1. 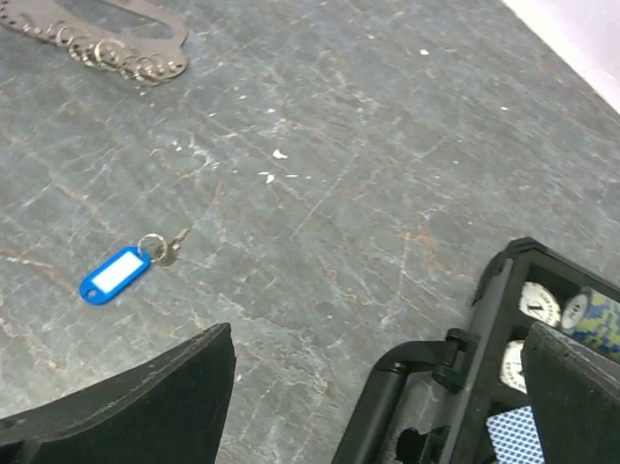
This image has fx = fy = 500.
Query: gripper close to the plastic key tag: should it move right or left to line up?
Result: left
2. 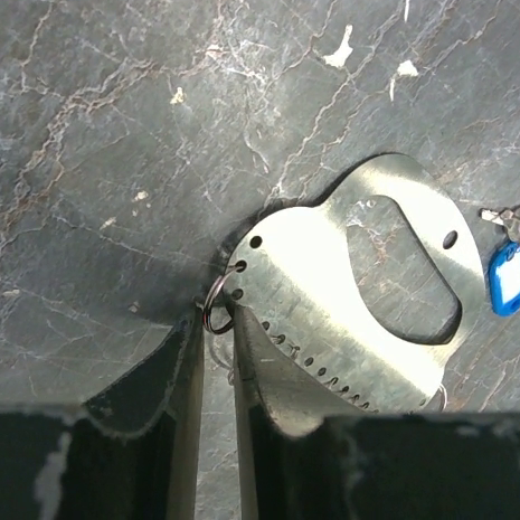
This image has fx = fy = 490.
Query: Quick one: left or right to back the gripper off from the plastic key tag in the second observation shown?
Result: left
